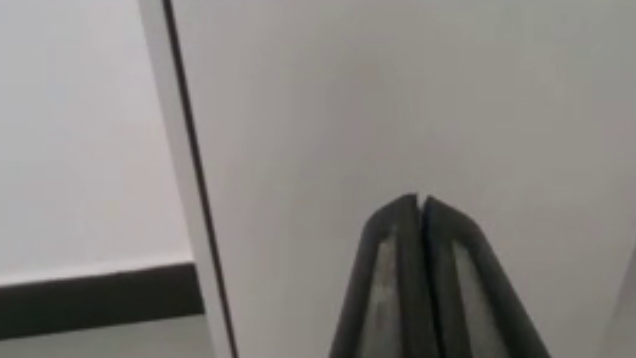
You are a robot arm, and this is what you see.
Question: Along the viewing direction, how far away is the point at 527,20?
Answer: About 289 mm.

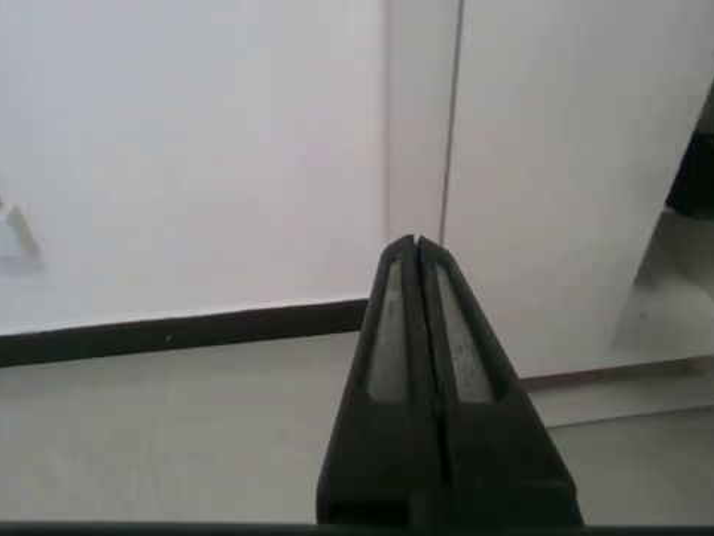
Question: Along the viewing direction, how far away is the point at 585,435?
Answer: About 615 mm.

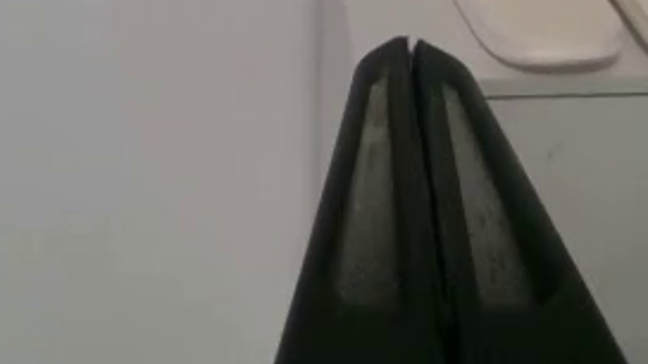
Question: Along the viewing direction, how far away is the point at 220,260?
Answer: About 666 mm.

